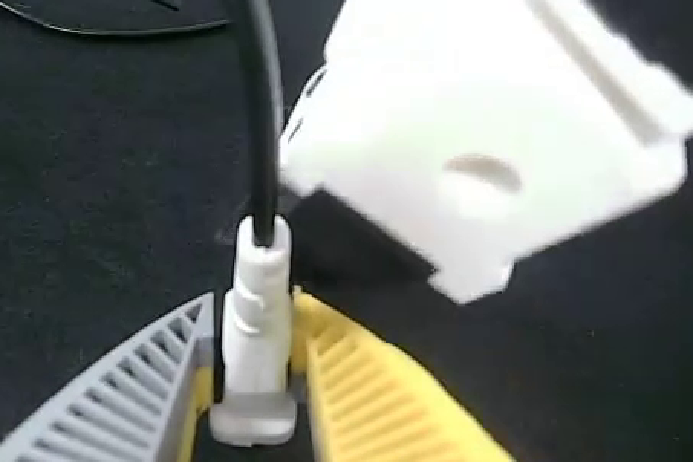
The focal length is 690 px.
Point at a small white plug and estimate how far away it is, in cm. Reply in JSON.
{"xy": [254, 413], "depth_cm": 11.9}
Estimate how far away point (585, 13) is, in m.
0.083
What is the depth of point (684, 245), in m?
0.289
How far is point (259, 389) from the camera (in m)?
0.118
